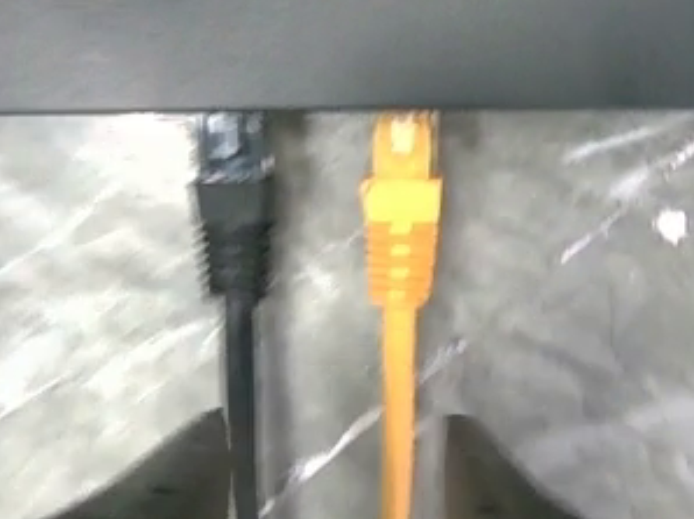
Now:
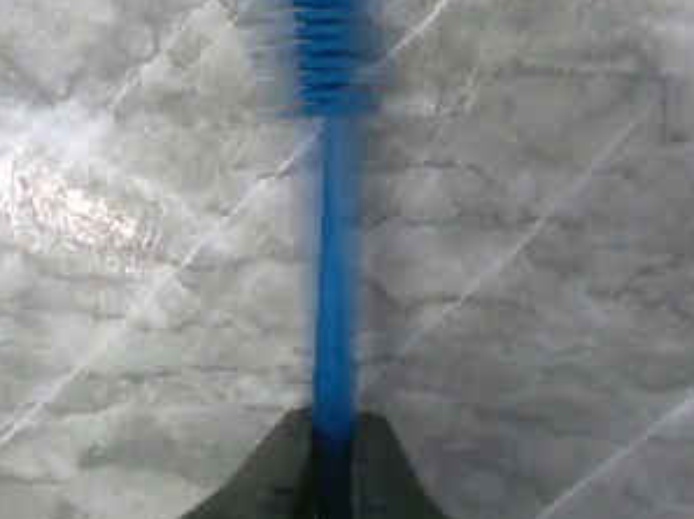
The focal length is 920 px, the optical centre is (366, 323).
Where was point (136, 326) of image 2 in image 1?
out of view
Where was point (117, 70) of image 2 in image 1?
out of view
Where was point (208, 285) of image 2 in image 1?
out of view
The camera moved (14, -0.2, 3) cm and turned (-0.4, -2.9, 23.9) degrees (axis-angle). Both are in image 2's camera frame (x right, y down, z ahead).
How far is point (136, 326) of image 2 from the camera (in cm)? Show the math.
Same point in image 1: out of view, so can't triangulate
Estimated depth ≈ 14.6 cm
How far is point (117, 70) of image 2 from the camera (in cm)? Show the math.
Same point in image 1: out of view, so can't triangulate
Estimated depth ≈ 13.3 cm
